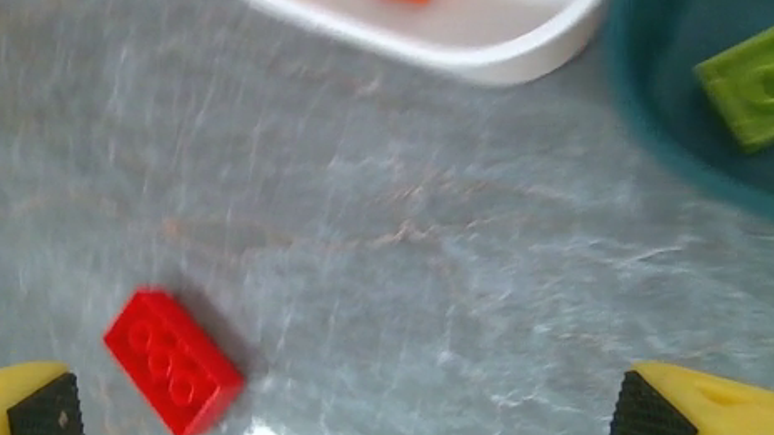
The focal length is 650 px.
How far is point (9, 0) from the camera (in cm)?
41.6
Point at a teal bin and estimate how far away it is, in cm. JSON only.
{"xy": [646, 4], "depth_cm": 21.5}
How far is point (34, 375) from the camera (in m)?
0.083
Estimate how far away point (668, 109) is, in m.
0.240
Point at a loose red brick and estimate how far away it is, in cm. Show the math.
Position in the image: (174, 362)
Edge pixels: (125, 304), (218, 417)
Apparent span = sqrt((218 - 125)**2 + (417 - 304)**2) = 146 px
Real span ~ 6.7 cm
Depth = focal length * real span / apparent span = 650 * 6.7 / 146 = 29.8 cm
